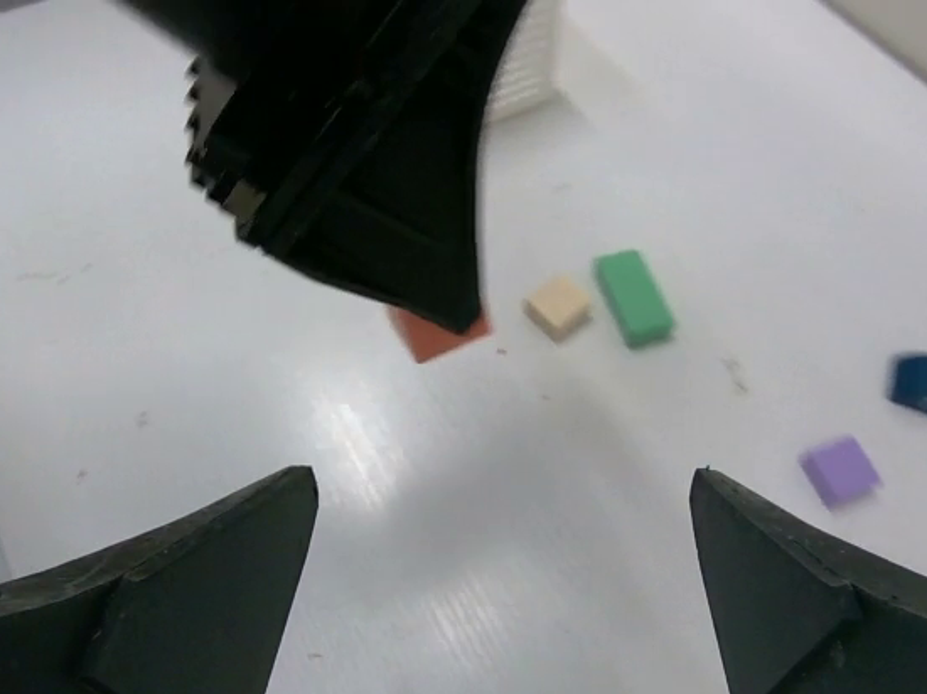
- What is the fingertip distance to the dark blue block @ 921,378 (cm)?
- The gap is 33.4 centimetres.
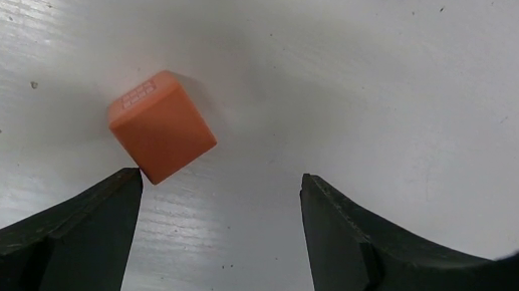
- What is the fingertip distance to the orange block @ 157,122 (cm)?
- The gap is 3.2 centimetres.
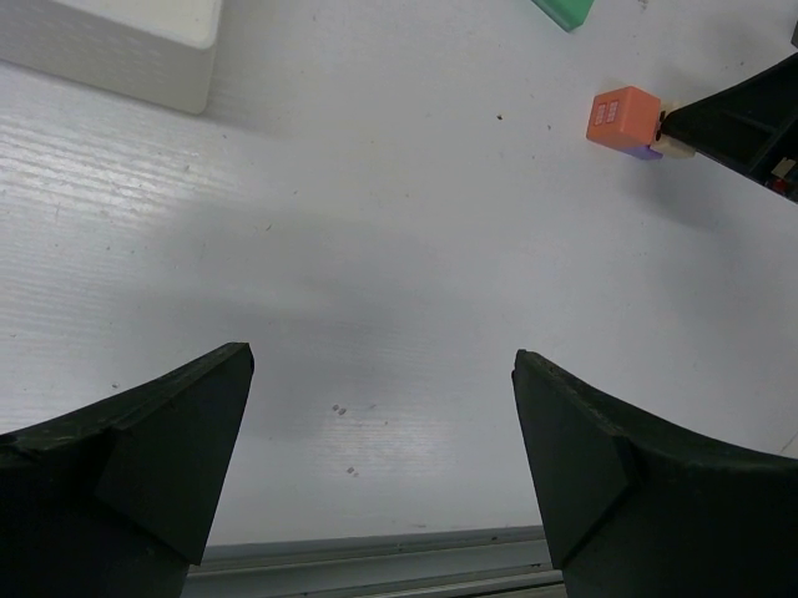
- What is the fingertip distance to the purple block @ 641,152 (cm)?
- The gap is 28.3 centimetres.
